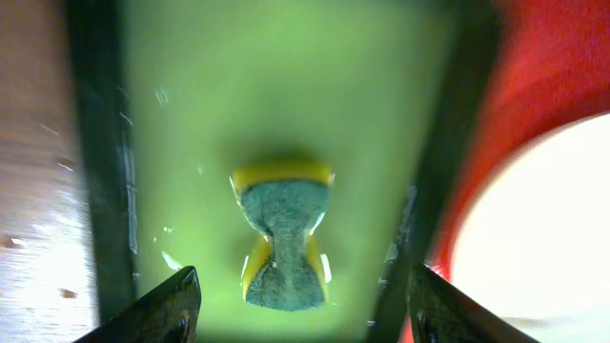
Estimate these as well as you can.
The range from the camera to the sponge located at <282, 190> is 15.6 cm.
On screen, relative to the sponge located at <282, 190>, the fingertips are lower.
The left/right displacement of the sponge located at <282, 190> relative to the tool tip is 1.1 cm left.
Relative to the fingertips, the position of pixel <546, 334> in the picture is lower.
